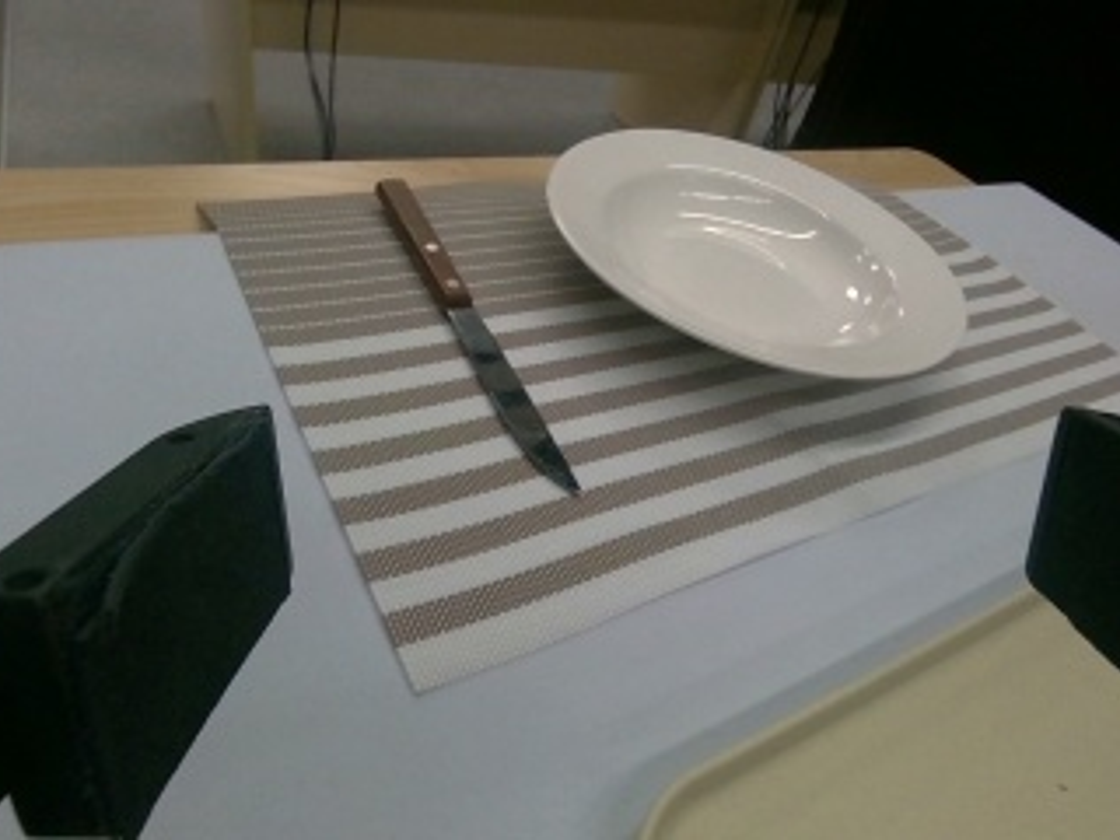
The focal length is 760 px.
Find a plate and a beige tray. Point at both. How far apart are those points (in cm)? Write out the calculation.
Plate: pixel (761, 253), depth ≈ 42.0 cm
Beige tray: pixel (995, 743), depth ≈ 23.3 cm
Offset in the image plane ≈ 19.4 cm
Depth offset = 42.0 - 23.3 = 18.7 cm
Total distance = √(offset in the image plane² + depth offset²) = √(19.4² + 18.7²) = 26.9 cm
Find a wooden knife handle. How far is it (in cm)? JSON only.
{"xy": [421, 236], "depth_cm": 35.3}
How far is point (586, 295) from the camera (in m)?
0.364
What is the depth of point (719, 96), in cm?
185.4
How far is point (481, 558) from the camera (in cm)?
24.3
